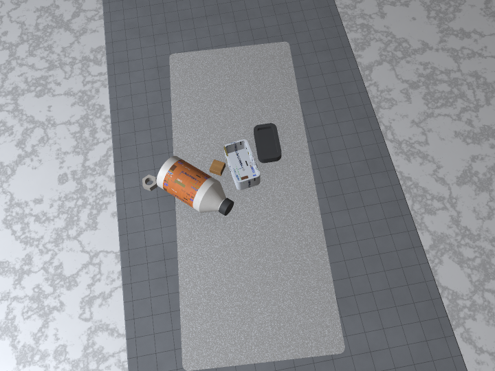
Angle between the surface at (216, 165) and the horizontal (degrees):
0
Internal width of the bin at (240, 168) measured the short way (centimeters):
4
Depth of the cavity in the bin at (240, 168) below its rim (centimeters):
3
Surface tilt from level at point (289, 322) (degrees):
0
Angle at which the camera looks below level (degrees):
64
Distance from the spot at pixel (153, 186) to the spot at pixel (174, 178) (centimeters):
7
